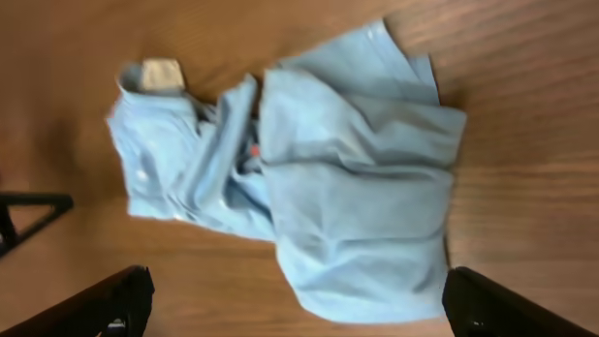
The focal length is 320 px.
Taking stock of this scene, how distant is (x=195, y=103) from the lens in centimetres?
29.3

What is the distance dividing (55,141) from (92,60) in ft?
0.517

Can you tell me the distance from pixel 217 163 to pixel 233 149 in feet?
0.072

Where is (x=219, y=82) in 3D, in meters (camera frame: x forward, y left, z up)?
(0.298, 0.076, 0.082)

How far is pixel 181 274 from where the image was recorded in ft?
1.360

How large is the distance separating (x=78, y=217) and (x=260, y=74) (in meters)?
0.392

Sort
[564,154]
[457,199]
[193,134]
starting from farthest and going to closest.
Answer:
[193,134] > [457,199] > [564,154]

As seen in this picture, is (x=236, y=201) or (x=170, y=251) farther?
(x=170, y=251)

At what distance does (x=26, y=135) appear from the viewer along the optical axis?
462 mm

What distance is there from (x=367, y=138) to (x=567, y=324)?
16.1 cm

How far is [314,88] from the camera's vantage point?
21.4cm

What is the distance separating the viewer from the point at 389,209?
21.7 cm

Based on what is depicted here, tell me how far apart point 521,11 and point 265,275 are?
0.323 metres

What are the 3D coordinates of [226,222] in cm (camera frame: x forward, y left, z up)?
(29.5, 6.9, -5.1)

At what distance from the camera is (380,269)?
0.231m

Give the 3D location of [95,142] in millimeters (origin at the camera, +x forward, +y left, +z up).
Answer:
(402, 264, 33)

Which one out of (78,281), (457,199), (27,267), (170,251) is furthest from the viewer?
(27,267)

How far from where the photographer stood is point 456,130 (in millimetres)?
211

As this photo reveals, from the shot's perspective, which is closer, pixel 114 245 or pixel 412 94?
pixel 412 94

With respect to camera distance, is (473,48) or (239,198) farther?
(239,198)

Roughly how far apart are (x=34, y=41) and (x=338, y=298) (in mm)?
470

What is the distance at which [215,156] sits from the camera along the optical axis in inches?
11.09

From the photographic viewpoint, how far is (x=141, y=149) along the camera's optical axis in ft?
1.160
